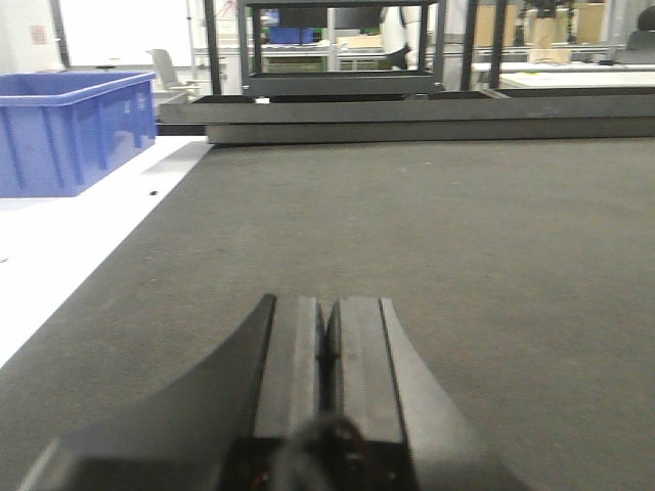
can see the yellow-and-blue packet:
No
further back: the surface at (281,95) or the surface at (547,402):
The surface at (281,95)
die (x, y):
Die not found
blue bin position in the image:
(72,128)
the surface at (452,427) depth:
7.7 cm
